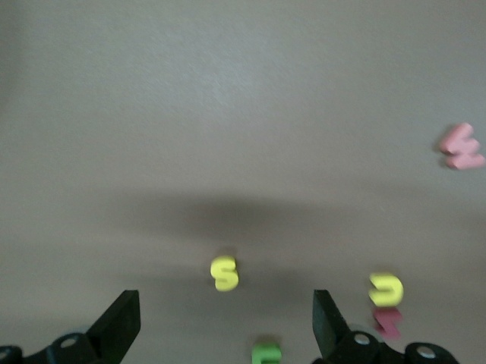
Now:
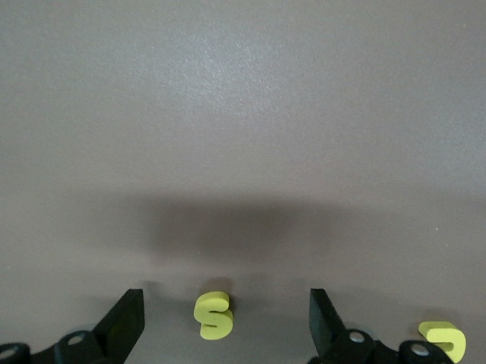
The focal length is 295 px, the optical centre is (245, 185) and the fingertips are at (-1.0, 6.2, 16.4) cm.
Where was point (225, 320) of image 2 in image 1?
[233, 276]
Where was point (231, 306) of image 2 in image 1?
[237, 266]
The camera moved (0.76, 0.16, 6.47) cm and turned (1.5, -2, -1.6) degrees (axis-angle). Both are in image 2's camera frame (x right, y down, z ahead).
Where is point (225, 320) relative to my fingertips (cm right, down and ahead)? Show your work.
Match in image 1: (233, 276)
Lens distortion: small
Without the rotation = (233, 276) rotated by (-1.5, 2, 1.6) degrees = (241, 284)
Parallax in y = 284 - 320 = -36 px
Pixels from centre = 284 - 185 = 99 px
Depth = (focal length * move down - pixels from centre * move ahead) / parallax = (295 * 0.16 - 99 * 6.47) / (-36) = (47.2 - 640.53) / (-36) = -593.33 / (-36) = 16.5 cm
Right of the camera = (x - centre x) * depth / focal length = (225 - 245) * 16.5 / 295 = -1.1 cm
Down from the camera = (y - centre y) * depth / focal length = (320 - 185) * 16.5 / 295 = 7.6 cm
From the fingertips = (right, down, depth) - fingertips = (-1.1, 7.6, 16.5) - (-1.0, 6.2, 16.4) = (-0.1, 1.4, 0.1) cm
If I closed now, would that point be between the fingertips? maybe
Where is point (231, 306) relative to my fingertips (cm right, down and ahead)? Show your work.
Match in image 1: (237, 266)
Lens distortion: small
Without the rotation = (237, 266) rotated by (-1.5, 2, 1.6) degrees = (245, 274)
Parallax in y = 274 - 306 = -32 px
Pixels from centre = 274 - 185 = 89 px
Depth = (focal length * move down - pixels from centre * move ahead) / parallax = (295 * 0.16 - 89 * 6.47) / (-32) = (47.2 - 575.83) / (-32) = -528.63 / (-32) = 16.5 cm
Right of the camera = (x - centre x) * depth / focal length = (231 - 245) * 16.5 / 295 = -0.8 cm
Down from the camera = (y - centre y) * depth / focal length = (306 - 185) * 16.5 / 295 = 6.8 cm
From the fingertips = (right, down, depth) - fingertips = (-0.8, 6.8, 16.5) - (-1.0, 6.2, 16.4) = (0.2, 0.6, 0.1) cm
If I closed now, would that point be between the fingertips? yes
